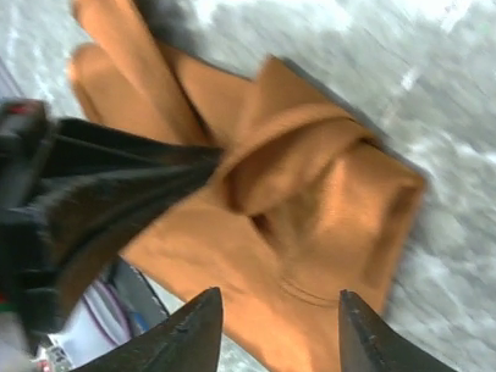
side-to-side offset of the cloth seen at (303,214) from fingertips
Use inches. right 0.3 in
